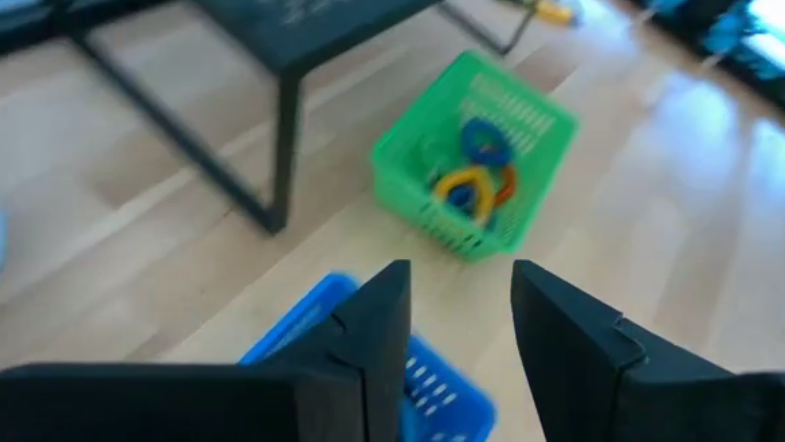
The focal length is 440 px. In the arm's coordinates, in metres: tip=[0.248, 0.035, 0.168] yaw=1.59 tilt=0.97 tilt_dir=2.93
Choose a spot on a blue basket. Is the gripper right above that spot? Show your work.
Blue basket: at (450, 414)
Where the gripper would land: (340, 397)
Gap right in the picture ≈ 0.056 m
Gap up in the picture ≈ -0.010 m
Picture right, in the arm's axes = (cos(yaw), sin(yaw)) = (cos(1.59), sin(1.59)) = (-0.019, 1.000)
Picture up, in the arm's axes = (-sin(yaw), cos(yaw)) = (-1.000, -0.019)
Move = gap right × picture right + gap up × picture up = 0.056 × (-0.019, 1.000) + (-0.010) × (-1.000, -0.019) = (0.009, 0.056) m
Target = tip + move = (0.248, 0.035) + (0.009, 0.056) = (0.257, 0.091) m
Length of the move = √(0.009² + 0.056²) = 0.057 m
Lined up (within 0.02 m)? 0.057 ≥ 0.02, so no
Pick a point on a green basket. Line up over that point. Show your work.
Green basket: at (477, 90)
Where the gripper would land: (340, 397)
Gap right in the picture ≈ 0.087 m
Gap up in the picture ≈ 0.245 m
Picture right, in the arm's axes = (cos(yaw), sin(yaw)) = (cos(1.59), sin(1.59)) = (-0.019, 1.000)
Picture up, in the arm's axes = (-sin(yaw), cos(yaw)) = (-1.000, -0.019)
Move = gap right × picture right + gap up × picture up = 0.087 × (-0.019, 1.000) + 0.245 × (-1.000, -0.019) = (-0.247, 0.082) m
Target = tip + move = (0.248, 0.035) + (-0.247, 0.082) = (0.001, 0.117) m
Length of the move = √((-0.247)² + 0.082²) = 0.260 m
Already lined up (within 0.02 m)? 0.260 ≥ 0.02, so no
